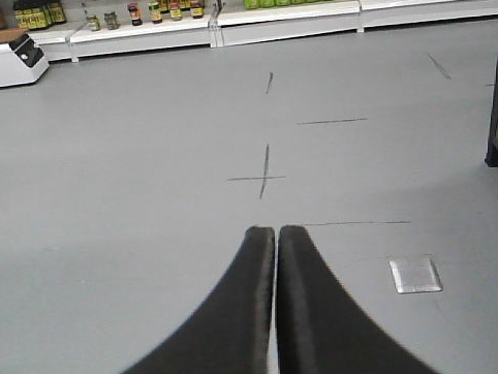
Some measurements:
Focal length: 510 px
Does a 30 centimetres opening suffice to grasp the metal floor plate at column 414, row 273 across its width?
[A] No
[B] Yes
B
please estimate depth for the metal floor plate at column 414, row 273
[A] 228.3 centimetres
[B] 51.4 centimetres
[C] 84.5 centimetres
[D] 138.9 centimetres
D
